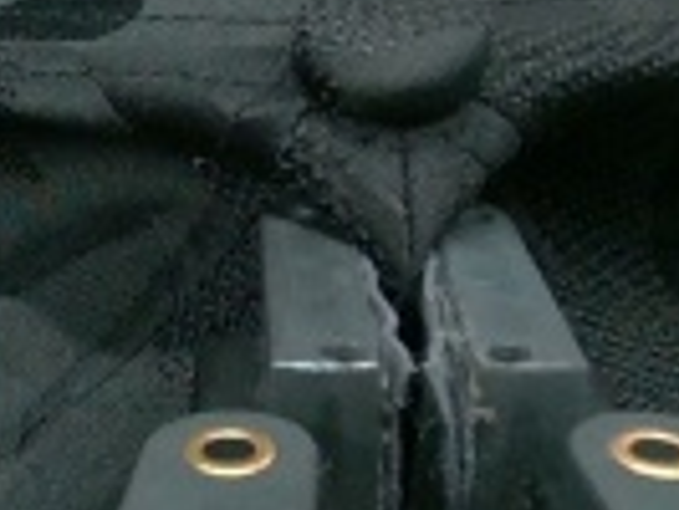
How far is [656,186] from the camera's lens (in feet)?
0.406

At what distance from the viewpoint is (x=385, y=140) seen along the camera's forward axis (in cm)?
10.3

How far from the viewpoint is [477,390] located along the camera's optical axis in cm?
8.0

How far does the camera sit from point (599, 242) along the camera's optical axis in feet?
0.398

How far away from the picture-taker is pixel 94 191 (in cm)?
11.5

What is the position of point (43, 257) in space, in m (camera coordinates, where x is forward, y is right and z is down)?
(0.121, -0.033, 0.000)

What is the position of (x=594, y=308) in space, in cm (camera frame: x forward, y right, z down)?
(11.8, 2.7, 0.5)

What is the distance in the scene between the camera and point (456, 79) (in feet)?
0.332

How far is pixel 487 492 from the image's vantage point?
0.082 meters

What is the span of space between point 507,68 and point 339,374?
0.131 feet

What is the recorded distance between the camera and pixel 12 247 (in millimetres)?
122

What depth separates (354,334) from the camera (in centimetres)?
8.5

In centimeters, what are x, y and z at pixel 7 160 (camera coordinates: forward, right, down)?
(11.7, -3.6, -1.0)
